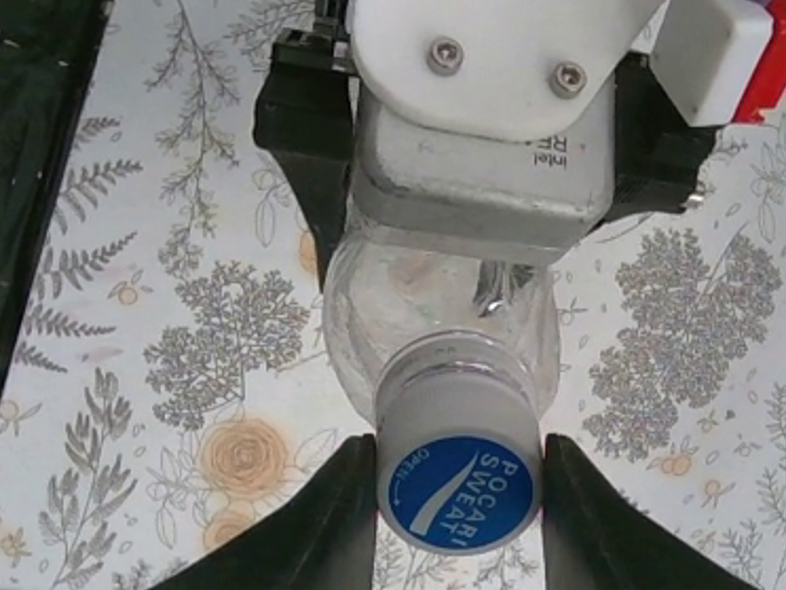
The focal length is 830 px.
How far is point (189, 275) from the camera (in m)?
0.366
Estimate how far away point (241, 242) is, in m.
0.367
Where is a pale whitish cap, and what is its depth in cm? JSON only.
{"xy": [457, 423], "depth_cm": 13.5}
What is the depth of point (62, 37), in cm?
33.8
